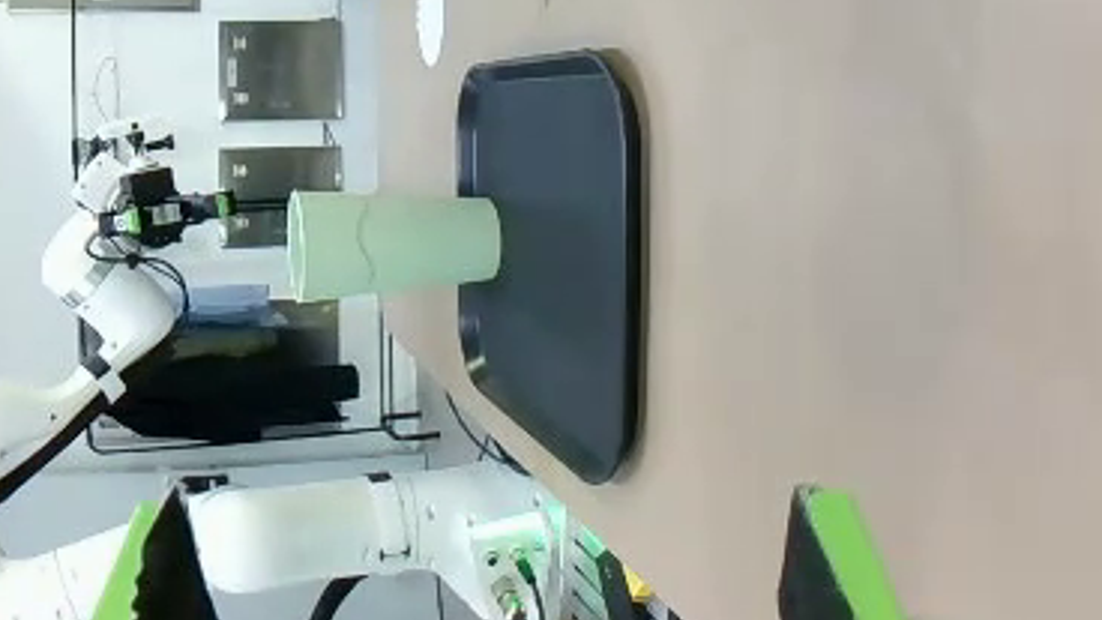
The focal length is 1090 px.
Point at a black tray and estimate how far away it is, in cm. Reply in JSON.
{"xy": [546, 127], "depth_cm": 73.0}
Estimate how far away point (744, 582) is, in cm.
50.1
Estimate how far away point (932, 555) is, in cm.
36.5
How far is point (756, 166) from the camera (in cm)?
48.5
